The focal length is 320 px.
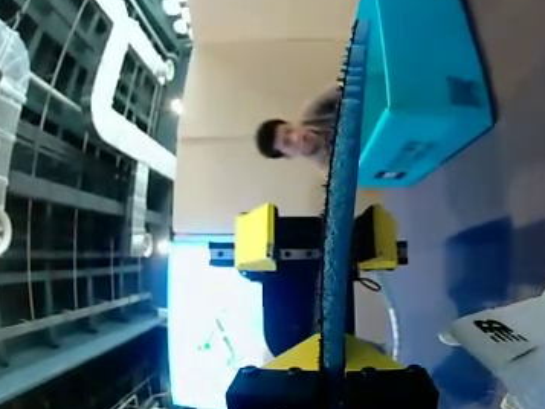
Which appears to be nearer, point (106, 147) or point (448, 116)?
point (448, 116)

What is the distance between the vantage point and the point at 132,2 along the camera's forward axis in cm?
453.7

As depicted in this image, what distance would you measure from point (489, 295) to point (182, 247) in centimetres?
179.8

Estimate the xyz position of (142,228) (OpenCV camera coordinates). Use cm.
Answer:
(-252.8, 42.6, 585.9)

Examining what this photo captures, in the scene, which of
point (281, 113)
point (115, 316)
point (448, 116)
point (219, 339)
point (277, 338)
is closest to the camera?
point (277, 338)

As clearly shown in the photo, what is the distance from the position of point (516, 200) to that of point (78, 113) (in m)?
5.450

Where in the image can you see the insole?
[344, 148]

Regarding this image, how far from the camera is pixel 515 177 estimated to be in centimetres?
28.0

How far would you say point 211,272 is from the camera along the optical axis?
1.864m

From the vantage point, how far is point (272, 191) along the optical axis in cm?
204.3

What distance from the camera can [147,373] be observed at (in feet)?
19.770

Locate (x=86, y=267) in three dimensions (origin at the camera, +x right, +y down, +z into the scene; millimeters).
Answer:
(-3499, 1092, 5157)

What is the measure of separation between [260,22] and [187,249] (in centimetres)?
166.0

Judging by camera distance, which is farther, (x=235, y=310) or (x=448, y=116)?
(x=235, y=310)

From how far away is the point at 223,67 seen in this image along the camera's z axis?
2.206 meters

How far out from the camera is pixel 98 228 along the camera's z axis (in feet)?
17.880

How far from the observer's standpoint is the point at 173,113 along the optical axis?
6051mm

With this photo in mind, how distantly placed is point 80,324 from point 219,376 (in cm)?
473.1
